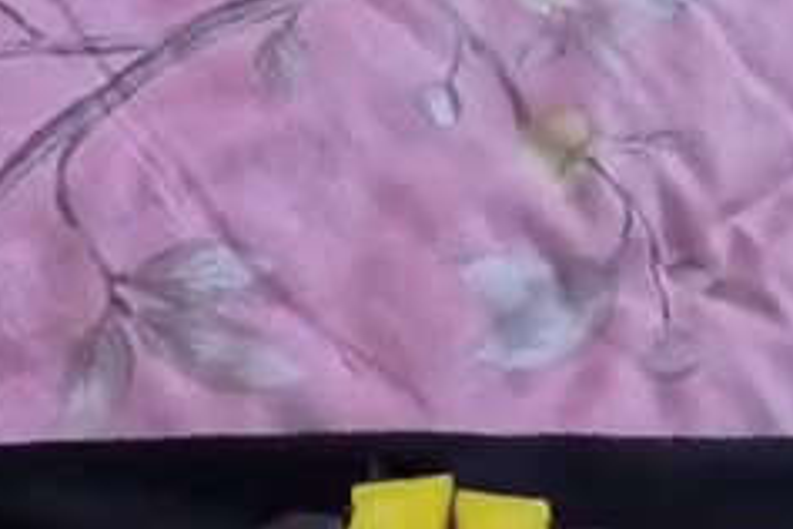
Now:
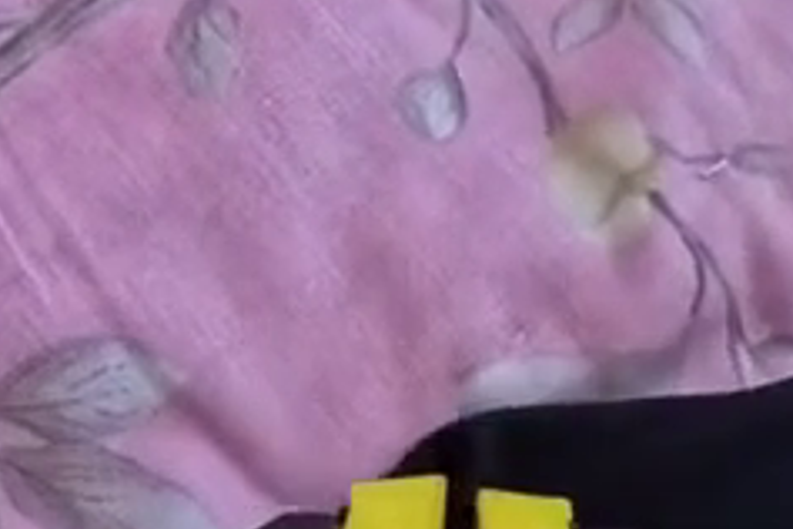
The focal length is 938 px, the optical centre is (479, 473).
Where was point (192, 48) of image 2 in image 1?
[273, 64]
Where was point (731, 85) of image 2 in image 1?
[645, 93]
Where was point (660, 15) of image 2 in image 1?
[594, 47]
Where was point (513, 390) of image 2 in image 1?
[499, 285]
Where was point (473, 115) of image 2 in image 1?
[465, 112]
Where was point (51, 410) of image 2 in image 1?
[178, 284]
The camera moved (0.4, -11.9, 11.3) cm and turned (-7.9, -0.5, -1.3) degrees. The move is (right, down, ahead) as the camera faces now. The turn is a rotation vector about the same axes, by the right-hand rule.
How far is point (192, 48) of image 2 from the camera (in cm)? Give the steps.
Match in image 1: (273, 64)
Lens distortion: too large to triangulate
Depth by eye ≈ 29.2 cm
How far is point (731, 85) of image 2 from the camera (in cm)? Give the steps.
Match in image 1: (645, 93)
Lens distortion: too large to triangulate
Depth by eye ≈ 33.5 cm
